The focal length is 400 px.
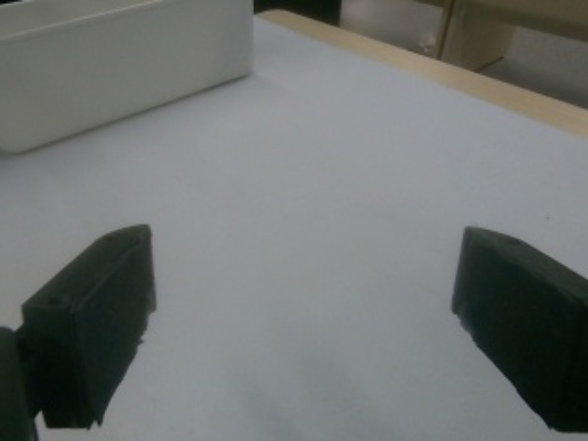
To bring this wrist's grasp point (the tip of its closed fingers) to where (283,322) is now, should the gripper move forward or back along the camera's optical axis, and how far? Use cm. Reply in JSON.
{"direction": "forward", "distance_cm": 10.4}

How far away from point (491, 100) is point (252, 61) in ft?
0.848

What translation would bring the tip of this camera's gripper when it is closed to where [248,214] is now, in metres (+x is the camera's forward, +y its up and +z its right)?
(0.167, 0.011, -0.033)

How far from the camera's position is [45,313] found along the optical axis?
5.8cm

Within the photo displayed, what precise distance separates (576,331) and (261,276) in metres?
0.184

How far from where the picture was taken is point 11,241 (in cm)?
25.9

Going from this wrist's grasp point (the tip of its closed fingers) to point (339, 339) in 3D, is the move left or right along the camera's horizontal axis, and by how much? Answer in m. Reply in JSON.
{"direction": "right", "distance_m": 0.022}

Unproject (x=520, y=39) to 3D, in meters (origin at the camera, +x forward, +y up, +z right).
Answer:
(2.224, 0.978, 1.219)

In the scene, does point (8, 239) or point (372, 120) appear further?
point (372, 120)

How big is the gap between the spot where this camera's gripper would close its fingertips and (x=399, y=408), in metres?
0.117

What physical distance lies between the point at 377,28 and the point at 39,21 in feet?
7.955

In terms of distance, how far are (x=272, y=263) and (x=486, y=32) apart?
81.16 inches

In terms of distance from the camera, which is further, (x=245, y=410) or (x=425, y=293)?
(x=425, y=293)

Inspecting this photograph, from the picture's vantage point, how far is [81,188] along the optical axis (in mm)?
300

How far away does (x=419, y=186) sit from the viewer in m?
0.301

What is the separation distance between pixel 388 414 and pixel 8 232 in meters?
0.269

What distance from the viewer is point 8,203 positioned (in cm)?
28.8

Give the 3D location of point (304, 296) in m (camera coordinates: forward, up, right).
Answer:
(0.229, -0.044, 0.005)

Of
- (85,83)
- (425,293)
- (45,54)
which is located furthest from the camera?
(85,83)

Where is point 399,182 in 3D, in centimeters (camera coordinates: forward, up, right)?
(30.3, 2.8, 7.8)

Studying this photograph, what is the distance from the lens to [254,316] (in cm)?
21.9

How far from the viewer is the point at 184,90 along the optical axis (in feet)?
1.292

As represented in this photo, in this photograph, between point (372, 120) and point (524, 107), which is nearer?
point (372, 120)

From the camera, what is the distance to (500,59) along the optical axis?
212.4 cm

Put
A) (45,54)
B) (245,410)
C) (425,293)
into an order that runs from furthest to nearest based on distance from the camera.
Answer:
(45,54) → (425,293) → (245,410)

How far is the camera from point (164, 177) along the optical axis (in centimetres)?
30.9

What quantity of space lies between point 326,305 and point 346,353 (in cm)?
3.0
